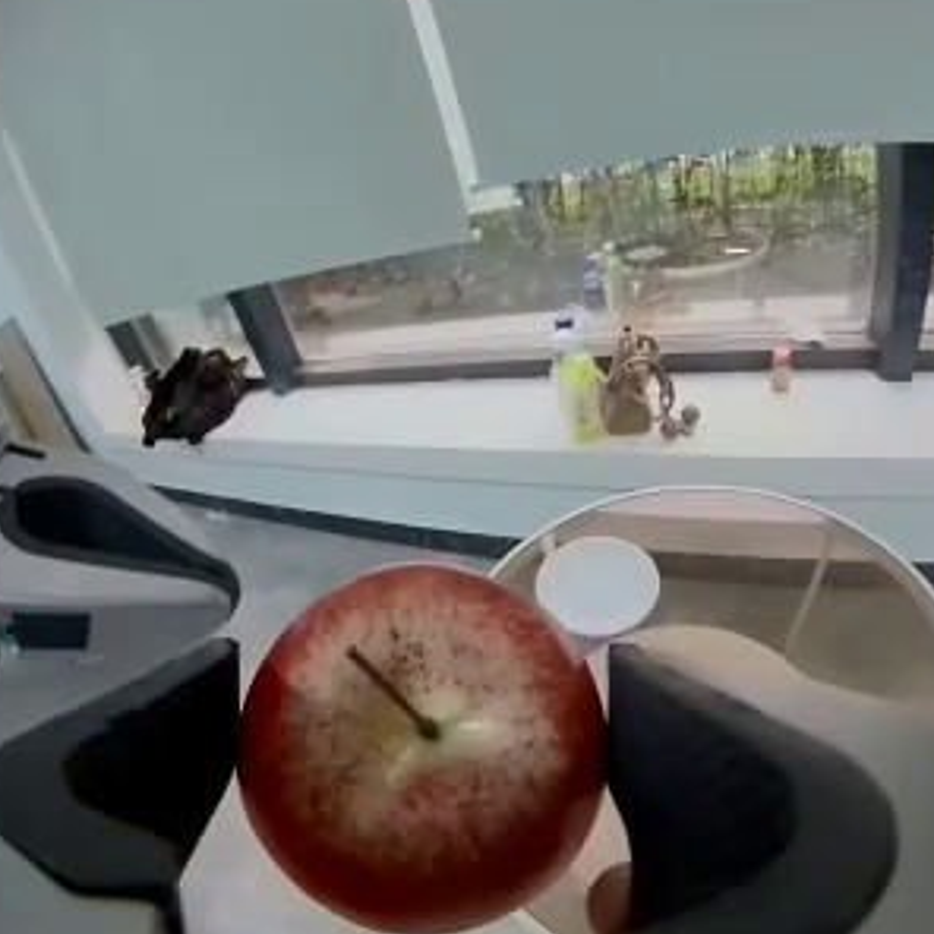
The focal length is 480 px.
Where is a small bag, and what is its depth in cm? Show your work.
Position in the image: (200, 392)
Endpoints: (149, 397), (241, 397)
Size in pixels = 241 - 149 = 92 px
Actual size ≈ 31.6 cm
Depth = focal length · actual size / size in pixels = 480 · 31.6 / 92 = 164.9 cm
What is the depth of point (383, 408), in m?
1.312
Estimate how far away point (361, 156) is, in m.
0.968
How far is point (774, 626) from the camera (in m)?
0.532
